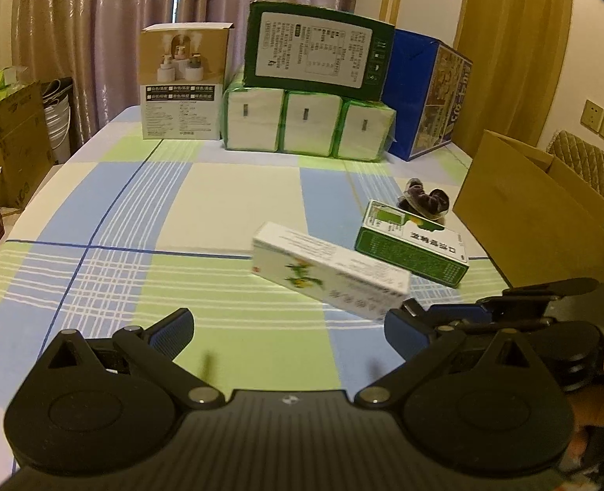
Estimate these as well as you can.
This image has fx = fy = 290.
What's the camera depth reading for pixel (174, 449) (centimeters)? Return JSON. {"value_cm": 4.1}
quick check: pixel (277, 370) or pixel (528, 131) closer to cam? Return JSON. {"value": "pixel (277, 370)"}
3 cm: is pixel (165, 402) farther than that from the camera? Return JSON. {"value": true}
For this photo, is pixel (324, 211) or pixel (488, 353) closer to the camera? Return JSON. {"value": "pixel (488, 353)"}
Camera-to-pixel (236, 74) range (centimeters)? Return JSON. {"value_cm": 39.3}
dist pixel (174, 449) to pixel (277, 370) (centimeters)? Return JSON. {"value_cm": 14.8}
